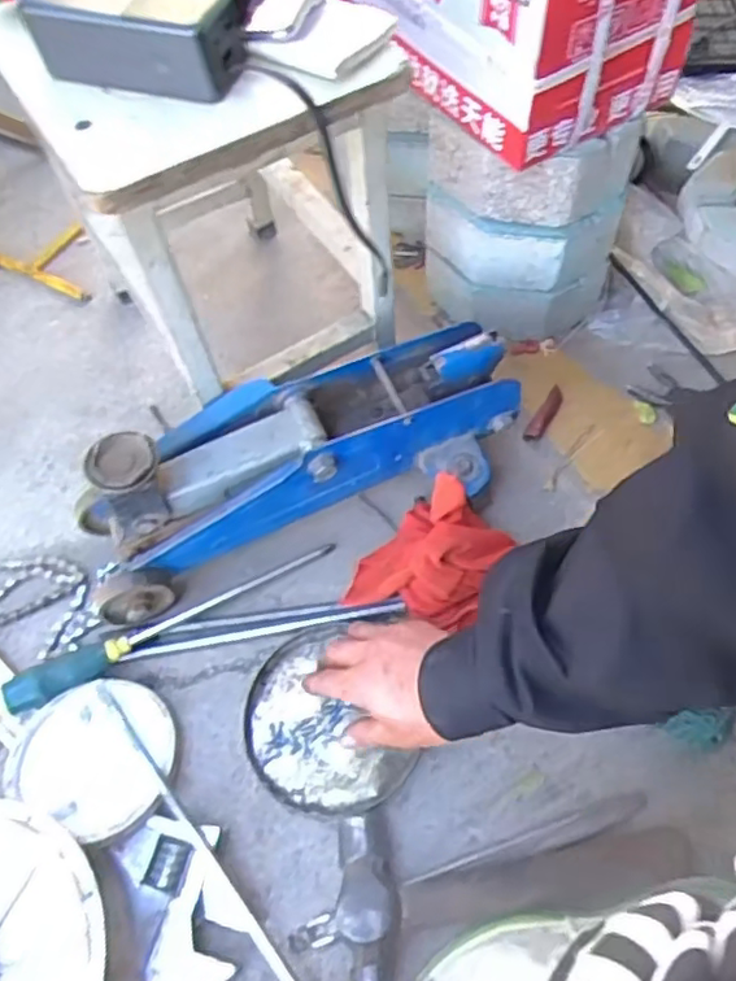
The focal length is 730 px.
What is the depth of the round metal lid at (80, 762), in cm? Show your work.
Edges: (143, 686), (54, 820)
Actual span: about 12.7 cm
Span in the image = sqrt((143 - 54)^2 + (820 - 686)^2) = 161 px
Distance = focal length * actual span / span in the image = 730 * 12.7 / 161 = 57.6 cm
